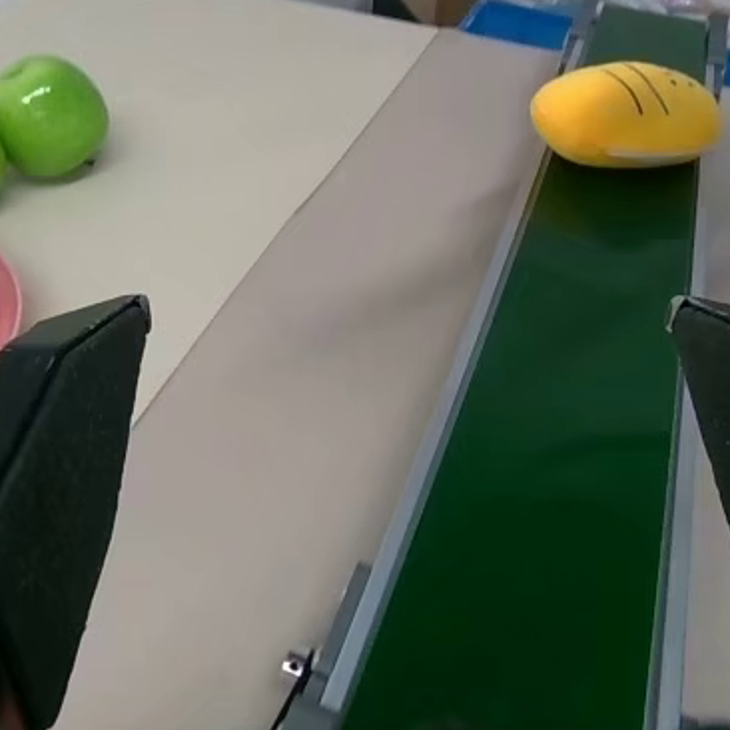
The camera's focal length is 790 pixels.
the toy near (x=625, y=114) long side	10.2 cm
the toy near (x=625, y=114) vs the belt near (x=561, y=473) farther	the toy
